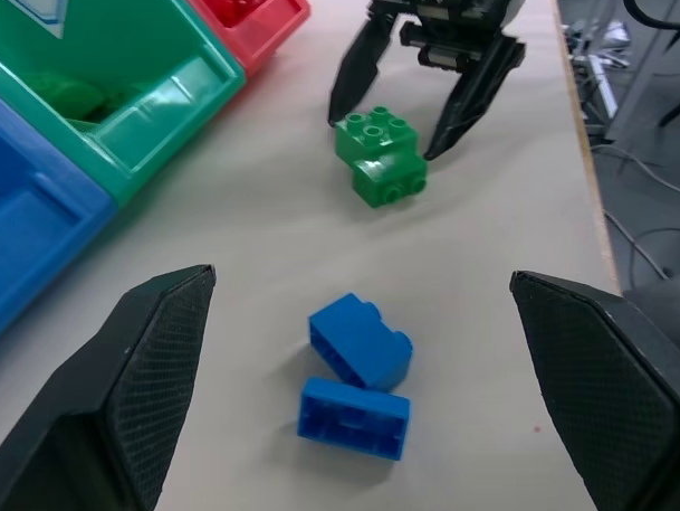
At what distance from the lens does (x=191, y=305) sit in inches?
3.39

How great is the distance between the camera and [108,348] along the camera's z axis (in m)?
0.063

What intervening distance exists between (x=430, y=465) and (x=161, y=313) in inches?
3.81

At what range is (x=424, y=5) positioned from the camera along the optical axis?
0.235m

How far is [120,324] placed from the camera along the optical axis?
0.068 m

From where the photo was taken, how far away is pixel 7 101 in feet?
0.509

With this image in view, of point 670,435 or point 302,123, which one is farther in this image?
point 302,123

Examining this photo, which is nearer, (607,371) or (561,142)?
(607,371)

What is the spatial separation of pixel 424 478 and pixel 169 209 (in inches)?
6.51

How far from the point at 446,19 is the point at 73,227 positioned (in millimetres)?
209

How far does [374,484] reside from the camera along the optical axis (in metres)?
0.128

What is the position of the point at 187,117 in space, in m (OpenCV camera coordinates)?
(-0.077, -0.069, 0.219)

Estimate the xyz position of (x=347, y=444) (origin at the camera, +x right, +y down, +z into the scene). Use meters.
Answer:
(0.002, 0.057, 0.133)

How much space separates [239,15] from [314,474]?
26.6cm

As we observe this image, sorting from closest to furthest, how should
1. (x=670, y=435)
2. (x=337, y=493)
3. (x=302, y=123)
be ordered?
(x=670, y=435)
(x=337, y=493)
(x=302, y=123)

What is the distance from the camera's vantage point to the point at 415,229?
202mm

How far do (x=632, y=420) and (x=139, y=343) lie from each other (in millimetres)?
73

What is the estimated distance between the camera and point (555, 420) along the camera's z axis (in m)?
0.083

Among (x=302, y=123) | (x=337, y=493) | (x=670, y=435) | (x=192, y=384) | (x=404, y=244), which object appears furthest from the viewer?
(x=302, y=123)

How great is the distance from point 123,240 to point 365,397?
5.40 inches

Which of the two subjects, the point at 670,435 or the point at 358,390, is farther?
the point at 358,390

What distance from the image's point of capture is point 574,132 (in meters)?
0.250

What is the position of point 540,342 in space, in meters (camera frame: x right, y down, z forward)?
(0.041, 0.018, 0.090)
